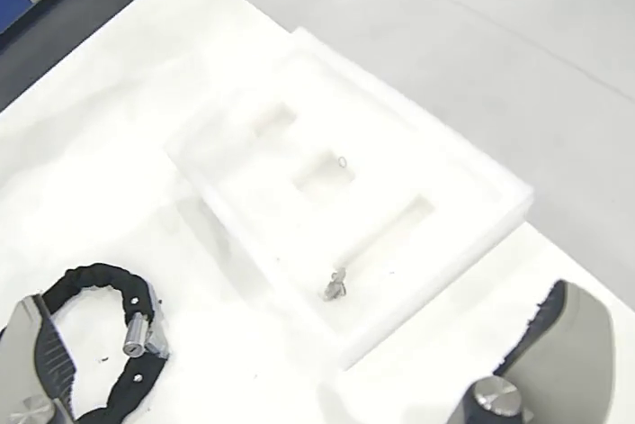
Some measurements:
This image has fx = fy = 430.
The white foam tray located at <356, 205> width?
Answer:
~19.8 cm
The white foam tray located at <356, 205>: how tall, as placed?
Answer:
~4.1 cm
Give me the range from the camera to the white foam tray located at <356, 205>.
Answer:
~37.1 cm
